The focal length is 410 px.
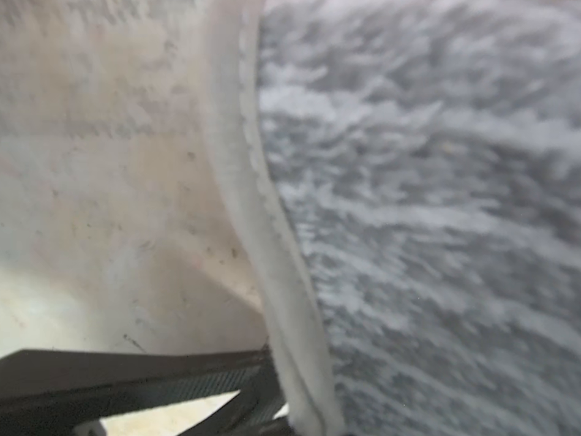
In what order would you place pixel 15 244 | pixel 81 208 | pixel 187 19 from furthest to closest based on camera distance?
pixel 15 244 > pixel 81 208 > pixel 187 19

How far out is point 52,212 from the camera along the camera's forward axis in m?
0.155

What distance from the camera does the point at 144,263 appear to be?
0.148 metres

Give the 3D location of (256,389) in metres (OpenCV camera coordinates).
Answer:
(-0.009, 0.048, 0.130)

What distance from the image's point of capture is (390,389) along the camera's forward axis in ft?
0.276

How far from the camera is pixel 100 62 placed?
0.120 meters

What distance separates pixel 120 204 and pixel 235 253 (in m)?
0.042

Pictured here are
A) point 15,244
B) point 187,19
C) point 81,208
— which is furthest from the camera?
point 15,244

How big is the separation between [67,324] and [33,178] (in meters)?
0.061

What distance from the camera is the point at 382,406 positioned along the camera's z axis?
0.087m

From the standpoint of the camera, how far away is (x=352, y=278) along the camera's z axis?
79 millimetres

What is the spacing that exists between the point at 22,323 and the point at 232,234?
0.124m

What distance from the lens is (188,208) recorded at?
12.9cm

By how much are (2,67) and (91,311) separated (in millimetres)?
86

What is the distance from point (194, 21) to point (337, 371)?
8.4 centimetres

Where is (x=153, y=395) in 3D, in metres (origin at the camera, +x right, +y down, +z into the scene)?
(-0.035, 0.043, 0.115)

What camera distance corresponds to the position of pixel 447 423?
0.081 m

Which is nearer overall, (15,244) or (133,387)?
(133,387)

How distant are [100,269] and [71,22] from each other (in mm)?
79

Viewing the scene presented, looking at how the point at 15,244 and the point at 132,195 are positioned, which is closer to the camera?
the point at 132,195

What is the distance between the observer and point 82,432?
0.116m

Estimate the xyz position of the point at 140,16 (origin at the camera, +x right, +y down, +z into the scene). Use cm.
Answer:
(-3.7, -4.8, 10.8)

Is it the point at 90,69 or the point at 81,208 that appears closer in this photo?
the point at 90,69
